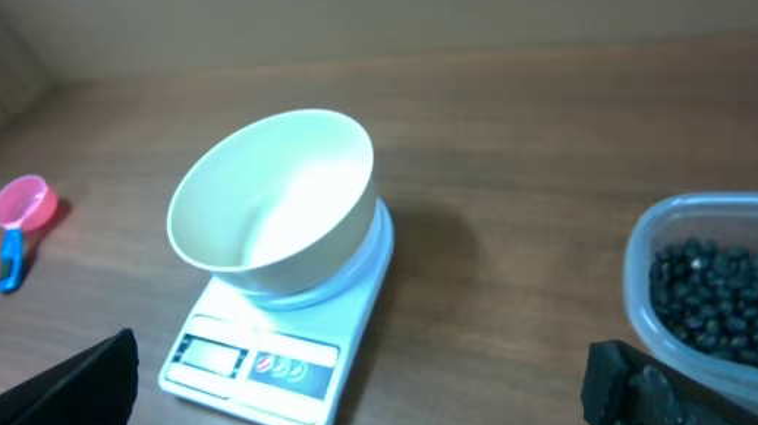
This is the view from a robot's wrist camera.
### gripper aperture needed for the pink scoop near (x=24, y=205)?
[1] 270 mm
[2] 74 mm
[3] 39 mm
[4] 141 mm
2

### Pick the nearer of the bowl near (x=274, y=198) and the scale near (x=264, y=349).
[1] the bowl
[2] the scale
2

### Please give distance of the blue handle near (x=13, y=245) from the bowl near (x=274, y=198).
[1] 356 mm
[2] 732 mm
1

